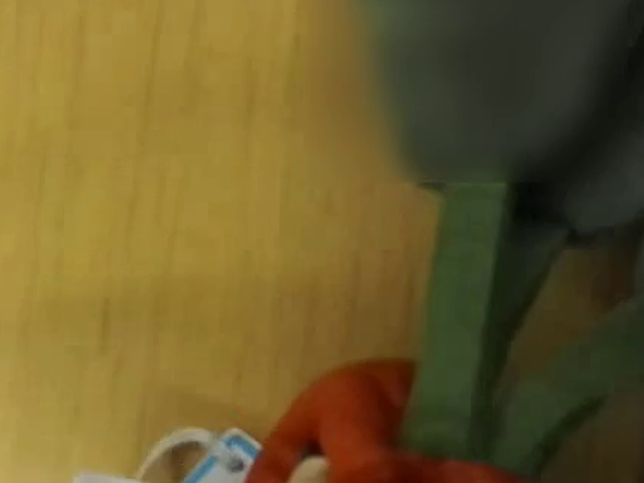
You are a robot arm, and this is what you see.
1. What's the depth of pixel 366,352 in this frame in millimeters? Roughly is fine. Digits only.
207
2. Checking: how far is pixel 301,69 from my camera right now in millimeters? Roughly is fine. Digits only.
211
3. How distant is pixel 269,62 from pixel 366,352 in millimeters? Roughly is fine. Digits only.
57
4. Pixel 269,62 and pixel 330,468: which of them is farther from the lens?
pixel 269,62
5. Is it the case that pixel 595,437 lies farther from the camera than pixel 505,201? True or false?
True.
